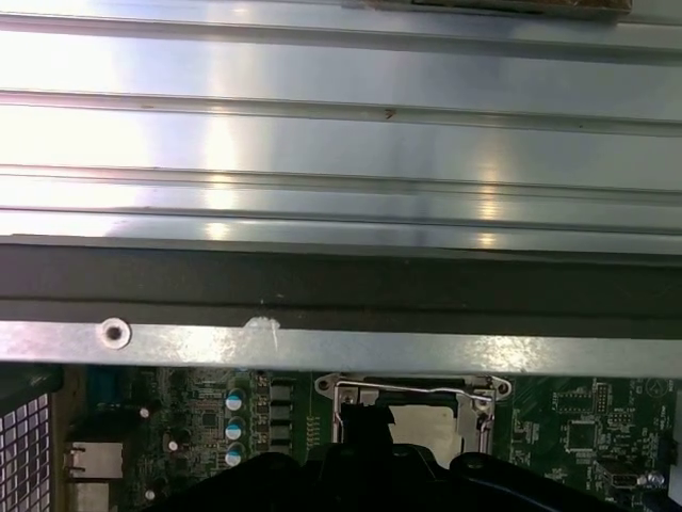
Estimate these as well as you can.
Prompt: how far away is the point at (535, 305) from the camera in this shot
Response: Roughly 0.067 metres.

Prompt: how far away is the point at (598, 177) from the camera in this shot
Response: Roughly 0.249 metres.

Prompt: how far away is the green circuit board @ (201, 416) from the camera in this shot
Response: Roughly 0.220 metres.

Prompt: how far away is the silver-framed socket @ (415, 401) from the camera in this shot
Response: Roughly 0.217 metres.

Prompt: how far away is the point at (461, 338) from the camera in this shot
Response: Roughly 0.068 metres.

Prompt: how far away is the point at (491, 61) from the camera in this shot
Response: Roughly 0.239 metres.

